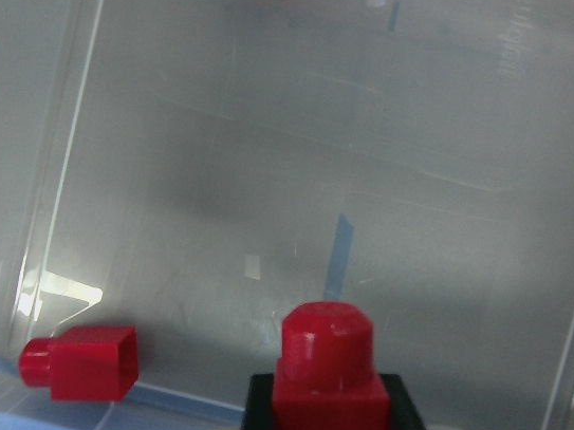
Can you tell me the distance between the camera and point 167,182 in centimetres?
27.3

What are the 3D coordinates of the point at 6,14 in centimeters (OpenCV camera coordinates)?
(-15.4, -11.0, 27.1)

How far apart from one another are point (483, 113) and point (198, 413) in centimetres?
23.2

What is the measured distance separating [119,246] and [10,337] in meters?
0.083

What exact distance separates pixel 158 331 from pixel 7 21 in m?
0.190

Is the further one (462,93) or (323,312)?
(462,93)

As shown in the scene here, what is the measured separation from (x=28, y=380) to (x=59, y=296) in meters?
0.048

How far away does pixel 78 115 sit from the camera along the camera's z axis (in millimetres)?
273

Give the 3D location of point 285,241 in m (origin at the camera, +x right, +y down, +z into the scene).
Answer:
(-0.001, 0.015, 0.273)

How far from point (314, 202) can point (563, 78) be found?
0.151m

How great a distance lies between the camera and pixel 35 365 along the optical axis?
251 millimetres

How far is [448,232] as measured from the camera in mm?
270

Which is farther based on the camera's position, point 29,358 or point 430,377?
point 430,377

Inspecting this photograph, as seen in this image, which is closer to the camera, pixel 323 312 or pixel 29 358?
pixel 323 312

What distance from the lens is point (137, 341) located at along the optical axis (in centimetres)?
27.8

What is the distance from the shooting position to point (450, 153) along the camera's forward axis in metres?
0.268

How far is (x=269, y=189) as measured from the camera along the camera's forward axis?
0.891 feet

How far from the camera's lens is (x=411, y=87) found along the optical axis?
26.7cm

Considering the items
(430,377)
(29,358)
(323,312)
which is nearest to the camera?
(323,312)

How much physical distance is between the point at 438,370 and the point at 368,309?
53mm

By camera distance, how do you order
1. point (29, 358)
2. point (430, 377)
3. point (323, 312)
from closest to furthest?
1. point (323, 312)
2. point (29, 358)
3. point (430, 377)

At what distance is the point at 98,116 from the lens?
0.273 metres

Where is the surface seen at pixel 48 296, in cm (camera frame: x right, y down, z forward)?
(-13.5, 4.6, 27.8)
